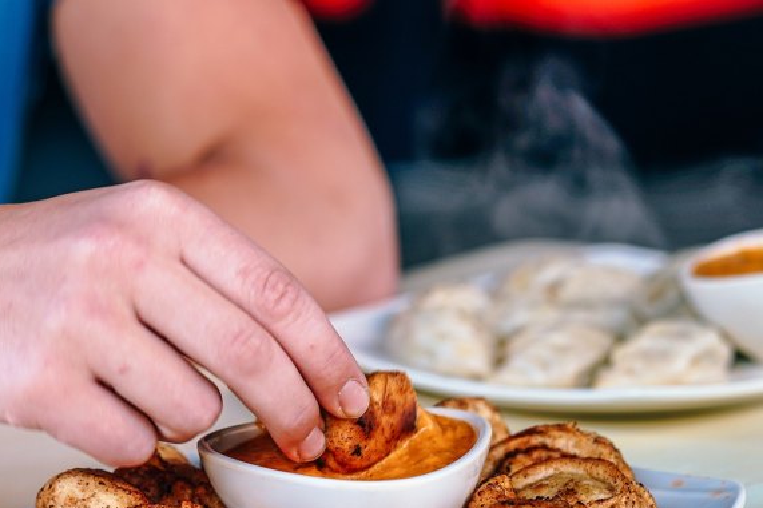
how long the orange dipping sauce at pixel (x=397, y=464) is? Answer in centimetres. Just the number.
8.2

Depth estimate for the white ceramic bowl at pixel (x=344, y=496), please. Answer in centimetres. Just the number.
56.4

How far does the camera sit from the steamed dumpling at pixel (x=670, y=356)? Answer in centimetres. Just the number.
78.7

